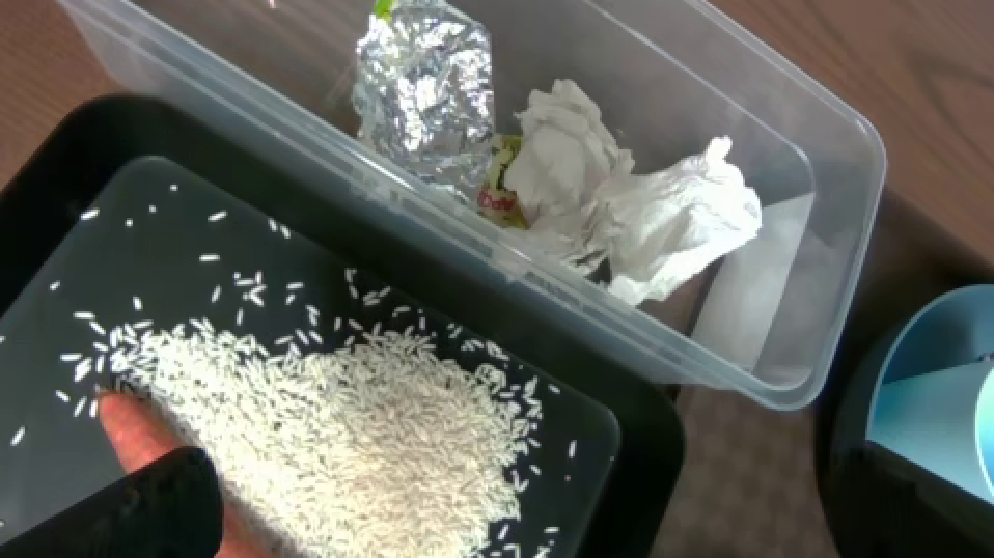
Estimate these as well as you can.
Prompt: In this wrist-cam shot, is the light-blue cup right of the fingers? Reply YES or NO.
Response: YES

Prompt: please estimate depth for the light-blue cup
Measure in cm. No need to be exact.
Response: Roughly 28 cm.

